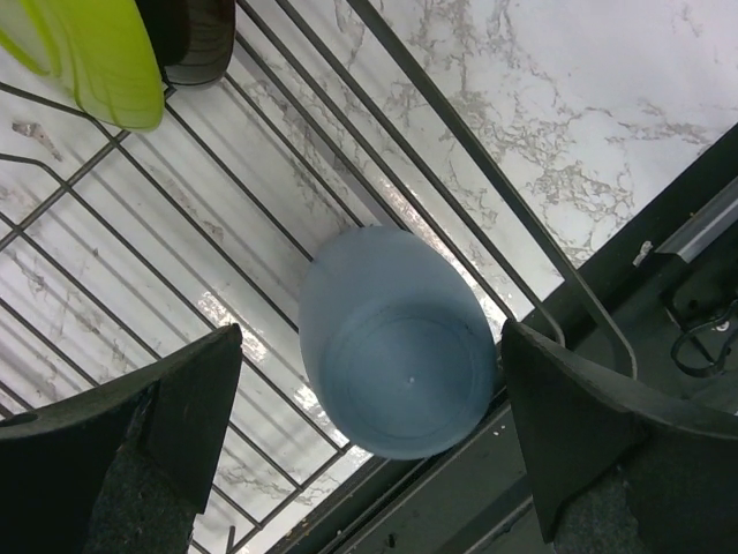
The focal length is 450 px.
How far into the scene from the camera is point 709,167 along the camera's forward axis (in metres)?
0.278

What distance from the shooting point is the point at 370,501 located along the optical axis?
27.9 cm

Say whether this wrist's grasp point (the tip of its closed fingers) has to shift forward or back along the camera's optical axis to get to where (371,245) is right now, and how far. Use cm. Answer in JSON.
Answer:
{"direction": "forward", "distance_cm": 2.8}

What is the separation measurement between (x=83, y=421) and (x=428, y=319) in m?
0.084

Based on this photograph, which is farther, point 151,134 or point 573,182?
point 573,182

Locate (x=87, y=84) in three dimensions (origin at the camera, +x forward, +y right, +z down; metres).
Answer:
(0.156, -0.101, -0.068)

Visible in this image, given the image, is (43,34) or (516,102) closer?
(43,34)

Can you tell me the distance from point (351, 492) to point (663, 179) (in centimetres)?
26.7

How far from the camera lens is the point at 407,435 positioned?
0.433ft

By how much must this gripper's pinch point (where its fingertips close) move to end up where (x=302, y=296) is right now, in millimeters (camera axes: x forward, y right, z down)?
(55, -31, -11)

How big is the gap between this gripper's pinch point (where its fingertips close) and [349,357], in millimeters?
23

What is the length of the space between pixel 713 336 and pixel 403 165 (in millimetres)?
223

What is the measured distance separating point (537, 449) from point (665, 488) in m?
0.053

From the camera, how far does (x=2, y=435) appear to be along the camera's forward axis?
0.209ft

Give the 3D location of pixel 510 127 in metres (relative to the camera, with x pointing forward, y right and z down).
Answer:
(0.254, 0.076, -0.085)

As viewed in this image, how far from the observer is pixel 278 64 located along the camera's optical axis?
233mm

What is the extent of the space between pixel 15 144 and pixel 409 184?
201mm

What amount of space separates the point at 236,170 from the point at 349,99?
2.79 inches

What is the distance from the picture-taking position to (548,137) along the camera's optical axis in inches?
10.13

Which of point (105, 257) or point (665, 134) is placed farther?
point (665, 134)

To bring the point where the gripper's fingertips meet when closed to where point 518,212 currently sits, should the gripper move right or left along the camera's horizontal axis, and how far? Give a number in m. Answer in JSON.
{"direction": "right", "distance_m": 0.048}

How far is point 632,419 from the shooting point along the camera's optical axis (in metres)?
0.074

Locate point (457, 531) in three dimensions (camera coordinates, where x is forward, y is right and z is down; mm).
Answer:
(283, 51, 159)

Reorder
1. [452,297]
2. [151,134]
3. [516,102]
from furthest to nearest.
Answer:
[516,102], [151,134], [452,297]

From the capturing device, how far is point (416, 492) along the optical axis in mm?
277

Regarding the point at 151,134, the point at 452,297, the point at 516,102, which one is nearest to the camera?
the point at 452,297

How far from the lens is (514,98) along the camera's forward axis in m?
0.252
